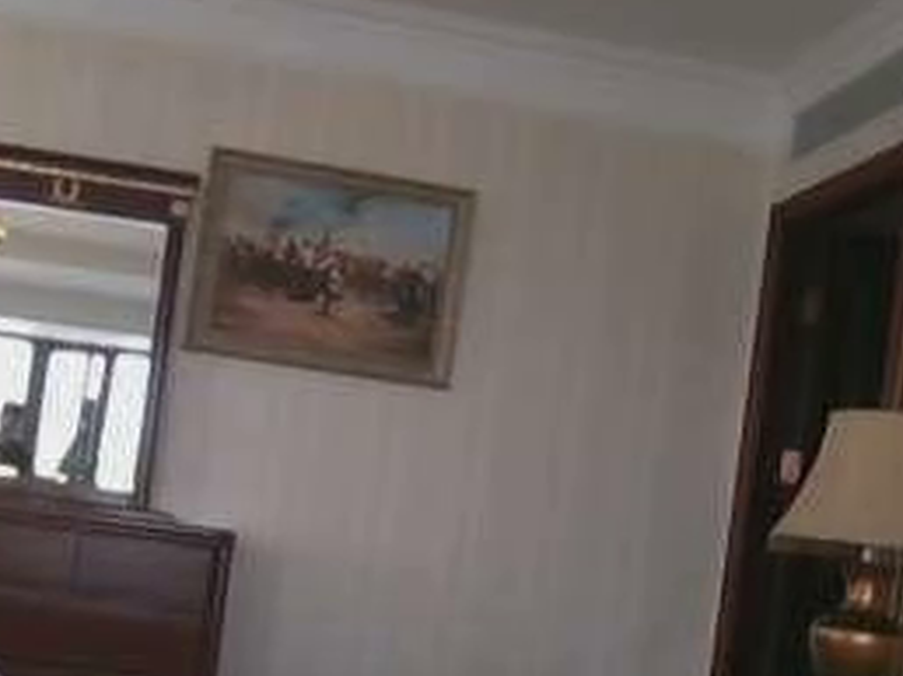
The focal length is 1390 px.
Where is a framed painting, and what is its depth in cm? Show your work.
Pixel: (330, 267)
Edge pixels: (198, 247), (461, 291)
Size in pixels = sqrt((461 - 198)^2 + (291 - 247)^2) = 267 px
Real size ≈ 79.4 cm
Distance = focal length * real size / size in pixels = 1390 * 79.4 / 267 = 413.4 cm
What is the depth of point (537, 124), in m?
4.208
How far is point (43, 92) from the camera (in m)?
3.980
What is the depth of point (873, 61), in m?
3.770
